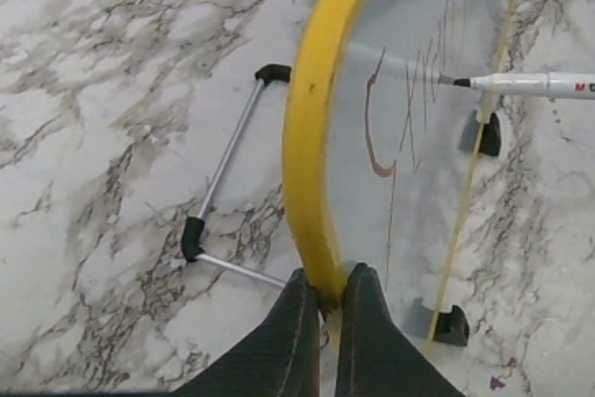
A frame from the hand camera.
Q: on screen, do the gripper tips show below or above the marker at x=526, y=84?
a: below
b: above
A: a
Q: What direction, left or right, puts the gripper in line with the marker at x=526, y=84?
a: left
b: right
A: b
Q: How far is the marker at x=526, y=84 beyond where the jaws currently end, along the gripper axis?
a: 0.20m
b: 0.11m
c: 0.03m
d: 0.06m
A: b
